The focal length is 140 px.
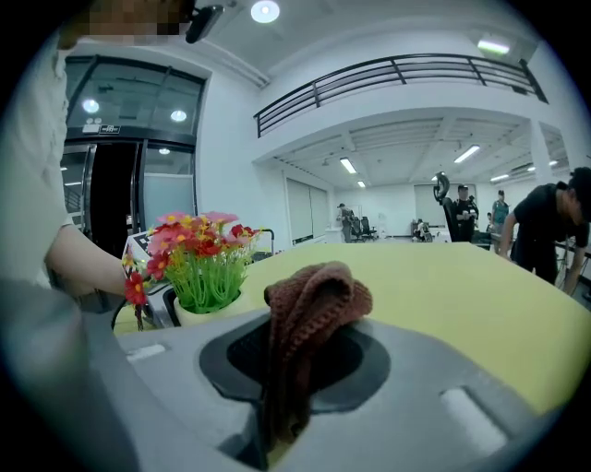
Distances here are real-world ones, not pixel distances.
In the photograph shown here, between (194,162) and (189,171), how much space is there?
0.179 metres

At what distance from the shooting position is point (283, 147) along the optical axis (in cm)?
245.0

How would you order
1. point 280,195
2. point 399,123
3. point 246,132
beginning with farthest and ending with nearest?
1. point 280,195
2. point 246,132
3. point 399,123

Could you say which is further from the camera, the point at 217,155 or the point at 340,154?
the point at 340,154

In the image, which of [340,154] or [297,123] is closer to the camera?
[297,123]

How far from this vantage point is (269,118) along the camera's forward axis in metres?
2.571

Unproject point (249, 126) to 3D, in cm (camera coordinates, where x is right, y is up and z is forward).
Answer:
(-111.8, 260.7, 268.6)

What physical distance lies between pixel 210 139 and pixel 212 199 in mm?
1166

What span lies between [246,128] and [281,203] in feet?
6.748

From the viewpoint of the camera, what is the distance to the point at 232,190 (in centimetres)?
254.8

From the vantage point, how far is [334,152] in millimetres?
3181

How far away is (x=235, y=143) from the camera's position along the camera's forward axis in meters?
2.481

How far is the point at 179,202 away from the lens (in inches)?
78.83

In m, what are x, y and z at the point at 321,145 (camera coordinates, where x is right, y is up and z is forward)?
(0.554, 2.097, 2.812)

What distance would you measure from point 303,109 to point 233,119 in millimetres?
1513

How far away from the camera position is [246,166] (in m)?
2.757

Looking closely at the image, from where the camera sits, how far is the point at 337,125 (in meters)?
1.820

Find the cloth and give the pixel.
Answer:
[308,299]
